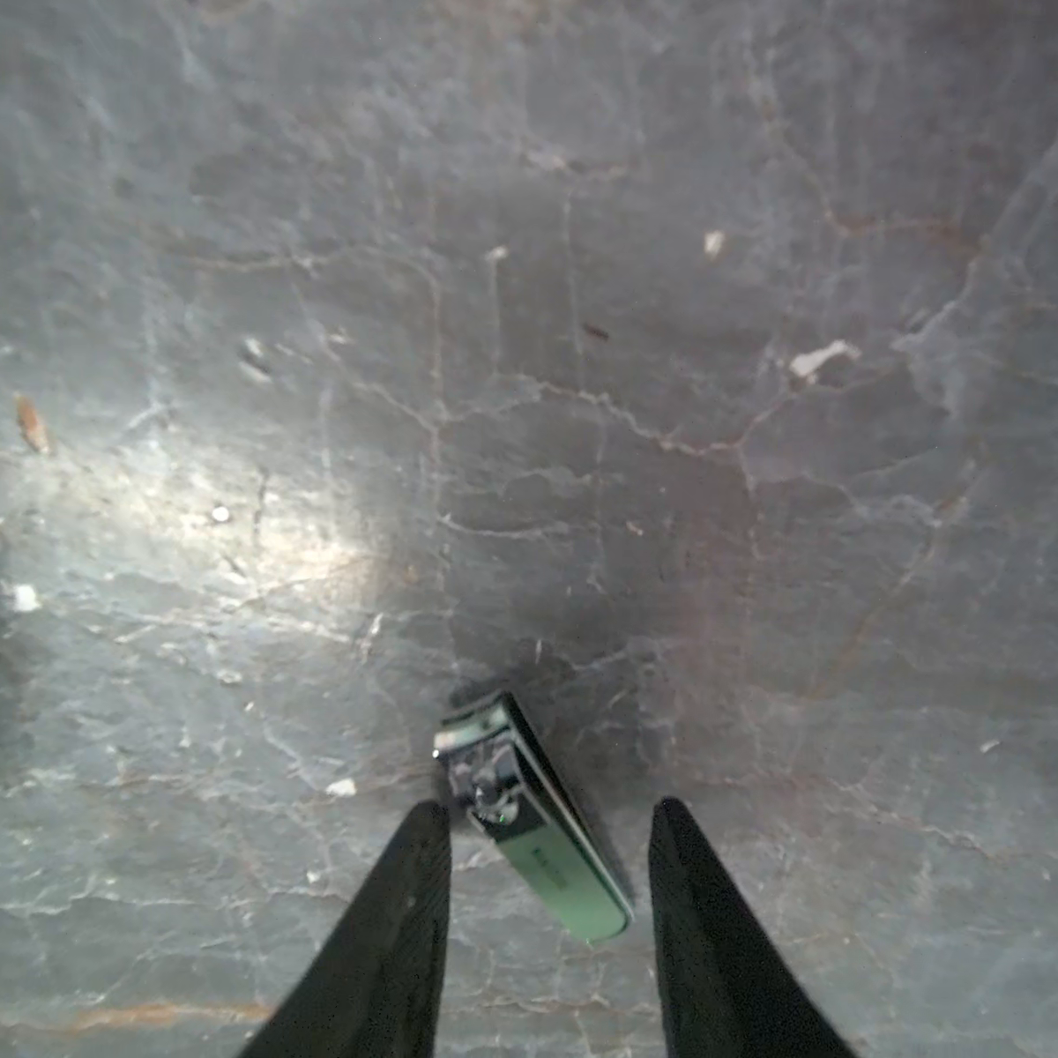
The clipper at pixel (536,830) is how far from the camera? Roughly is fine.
9 centimetres
